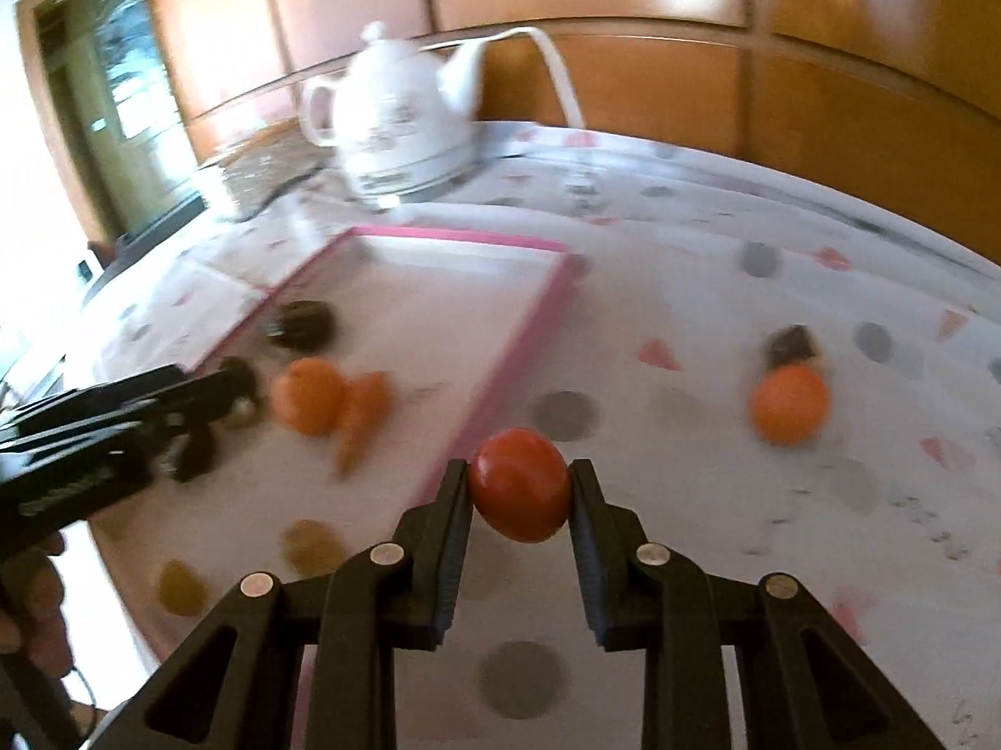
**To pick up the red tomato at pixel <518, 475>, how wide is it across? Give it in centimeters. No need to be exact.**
3 cm

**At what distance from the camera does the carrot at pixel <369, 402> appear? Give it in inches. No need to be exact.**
8 in

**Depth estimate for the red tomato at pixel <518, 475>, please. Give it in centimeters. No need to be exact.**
10 cm

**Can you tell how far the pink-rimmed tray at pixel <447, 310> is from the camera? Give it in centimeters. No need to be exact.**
27 cm

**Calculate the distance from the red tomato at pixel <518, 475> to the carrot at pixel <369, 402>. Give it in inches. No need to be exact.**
5 in

